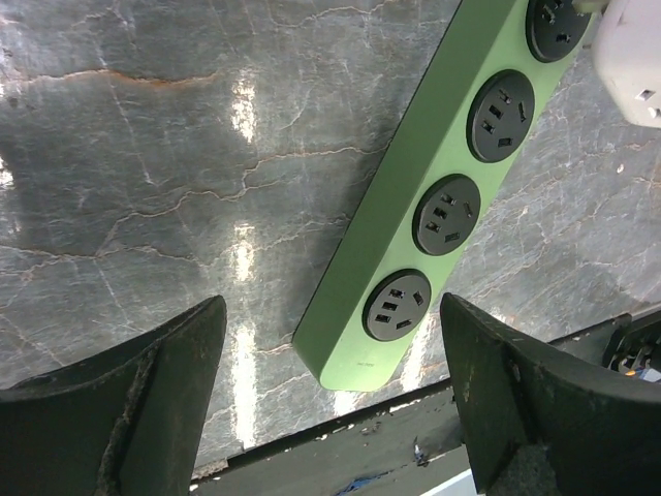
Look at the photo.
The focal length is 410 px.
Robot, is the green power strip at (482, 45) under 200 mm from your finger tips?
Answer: yes
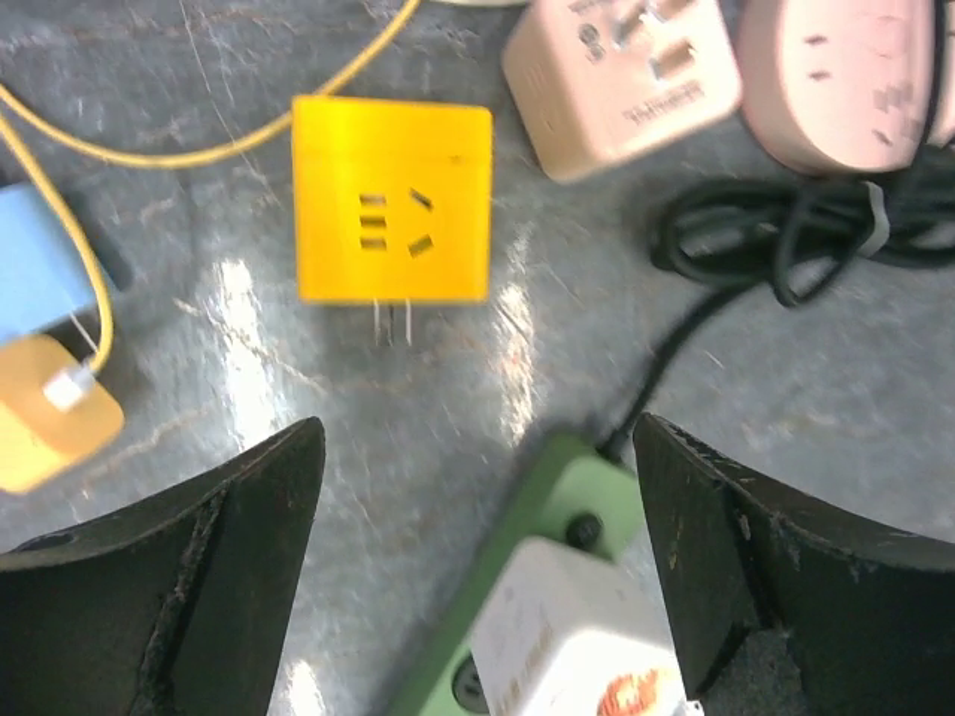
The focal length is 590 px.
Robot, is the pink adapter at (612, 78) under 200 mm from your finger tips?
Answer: yes
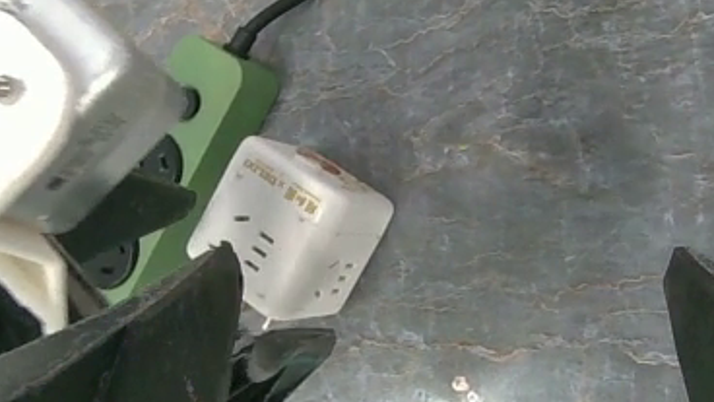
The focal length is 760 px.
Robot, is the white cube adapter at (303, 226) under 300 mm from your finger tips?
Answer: yes
